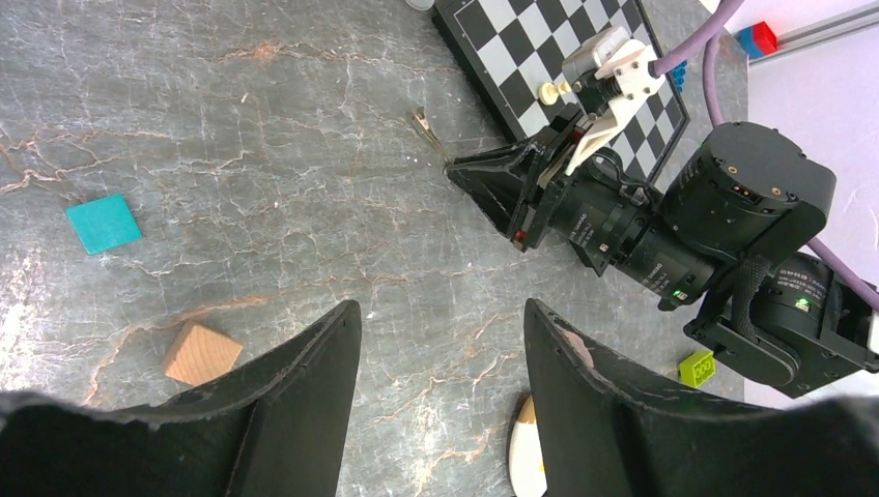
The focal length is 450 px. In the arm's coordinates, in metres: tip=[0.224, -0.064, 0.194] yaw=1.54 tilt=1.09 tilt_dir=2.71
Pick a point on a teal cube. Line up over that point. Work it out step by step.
Teal cube: at (102, 220)
Where the gripper would land: (278, 295)
Gap right in the image ≈ -0.096 m
Gap up in the image ≈ 0.041 m
Image right, in the arm's axes = (cos(yaw), sin(yaw)) = (cos(1.54), sin(1.54)) = (0.031, 1.000)
Image up, in the arm's axes = (-sin(yaw), cos(yaw)) = (-1.000, 0.031)
Move = gap right · image right + gap up · image up = -0.096 · (0.031, 1.000) + 0.041 · (-1.000, 0.031) = (-0.044, -0.095) m
Goal = tip + move = (0.224, -0.064) + (-0.044, -0.095) = (0.180, -0.159) m
Length of the move = √((-0.044)² + (-0.095)²) = 0.105 m
Lined up before moving (within 0.02 m)? 0.105 ≥ 0.02, so no
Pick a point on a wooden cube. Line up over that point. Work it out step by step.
Wooden cube: at (202, 354)
Where the gripper would land: (278, 295)
Gap right in the image ≈ -0.049 m
Gap up in the image ≈ -0.031 m
Image right, in the arm's axes = (cos(yaw), sin(yaw)) = (cos(1.54), sin(1.54)) = (0.031, 1.000)
Image up, in the arm's axes = (-sin(yaw), cos(yaw)) = (-1.000, 0.031)
Move = gap right · image right + gap up · image up = -0.049 · (0.031, 1.000) + (-0.031) · (-1.000, 0.031) = (0.029, -0.050) m
Goal = tip + move = (0.224, -0.064) + (0.029, -0.050) = (0.253, -0.114) m
Length of the move = √(0.029² + (-0.050)²) = 0.058 m
Lined up before moving (within 0.02 m)? 0.058 ≥ 0.02, so no
